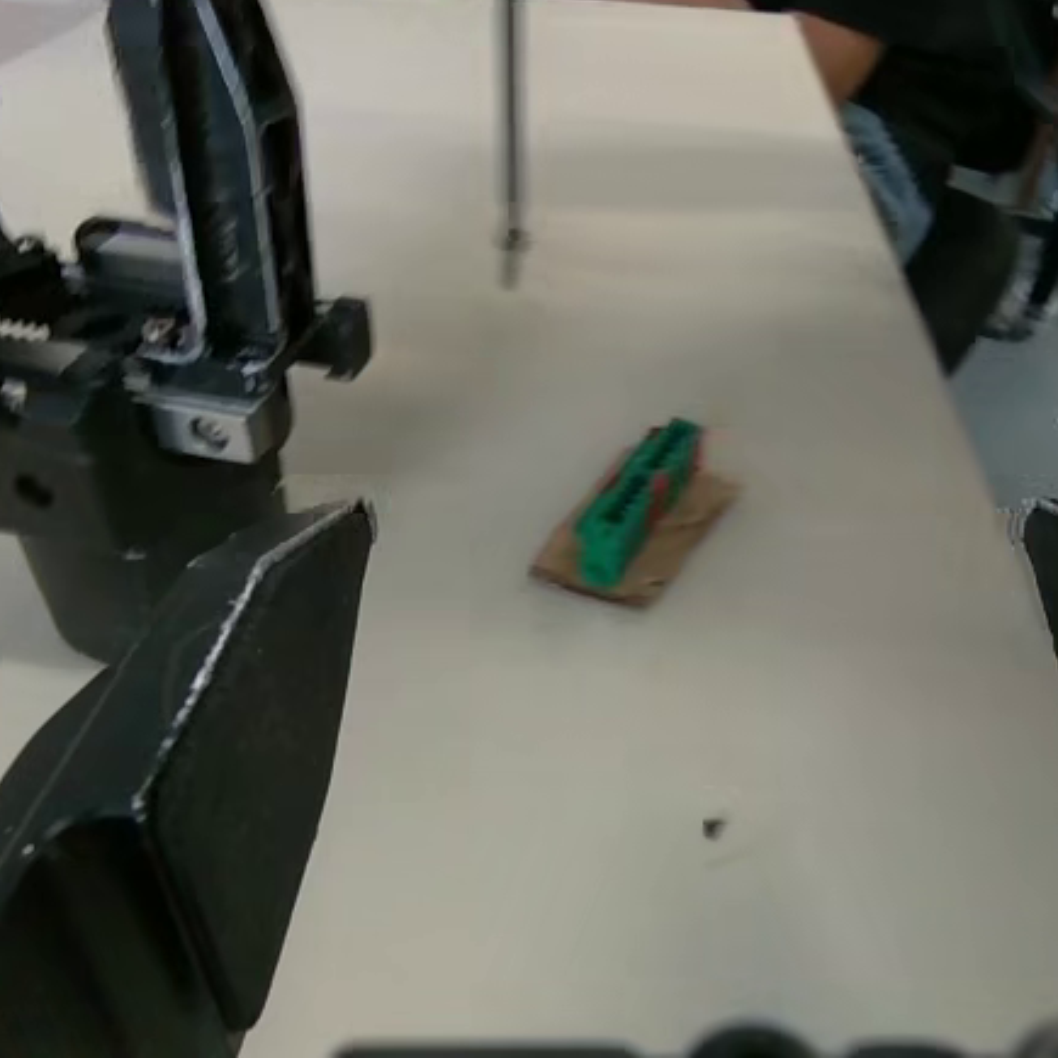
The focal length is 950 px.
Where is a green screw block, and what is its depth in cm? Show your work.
Location: (660, 468)
Edges: (610, 482), (660, 517)
Size in pixels = sqrt((660 - 610)^2 + (517 - 482)^2) = 61 px
Real size ≈ 1.3 cm
Depth = focal length * real size / size in pixels = 950 * 1.3 / 61 = 20.2 cm
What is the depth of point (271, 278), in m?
0.131
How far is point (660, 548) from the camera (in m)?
0.205
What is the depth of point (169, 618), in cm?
7.0
